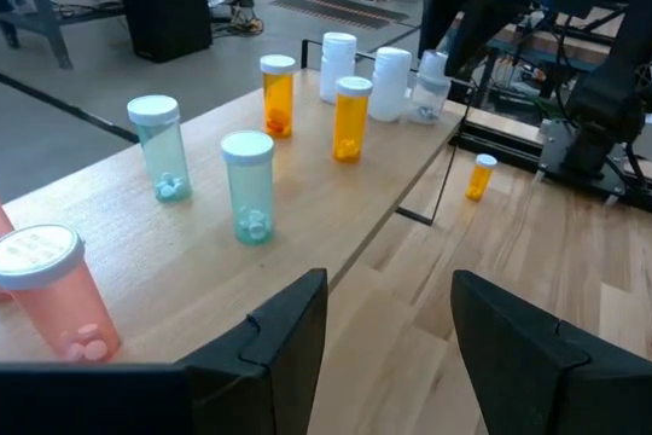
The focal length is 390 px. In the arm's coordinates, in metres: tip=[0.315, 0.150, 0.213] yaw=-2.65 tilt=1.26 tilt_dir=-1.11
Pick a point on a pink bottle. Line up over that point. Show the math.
Pink bottle: at (35, 259)
Where the gripper would land: (366, 423)
Error right in the image ≈ -0.115 m
Error up in the image ≈ 0.018 m
Image right, in the arm's axes = (cos(yaw), sin(yaw)) = (cos(-2.65), sin(-2.65)) = (-0.882, -0.472)
Image up, in the arm's axes = (-sin(yaw), cos(yaw)) = (0.472, -0.882)
Move = error right · image right + error up · image up = -0.115 · (-0.882, -0.472) + 0.018 · (0.472, -0.882) = (0.110, 0.038) m
New position = tip + move = (0.315, 0.150) + (0.110, 0.038) = (0.425, 0.188) m
Length of the move = √(0.110² + 0.038²) = 0.116 m
Lined up to begin with (within 0.02 m)? 0.116 ≥ 0.02, so no
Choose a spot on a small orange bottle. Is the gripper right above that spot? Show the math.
Small orange bottle: at (485, 162)
Where the gripper would land: (366, 423)
Error right in the image ≈ 0.171 m
Error up in the image ≈ 0.380 m
Image right, in the arm's axes = (cos(yaw), sin(yaw)) = (cos(-2.65), sin(-2.65)) = (-0.882, -0.472)
Image up, in the arm's axes = (-sin(yaw), cos(yaw)) = (0.472, -0.882)
Move = error right · image right + error up · image up = 0.171 · (-0.882, -0.472) + 0.380 · (0.472, -0.882) = (0.029, -0.416) m
New position = tip + move = (0.315, 0.150) + (0.029, -0.416) = (0.344, -0.266) m
Length of the move = √(0.029² + (-0.416)²) = 0.417 m
Lined up (within 0.02 m)? 0.417 ≥ 0.02, so no
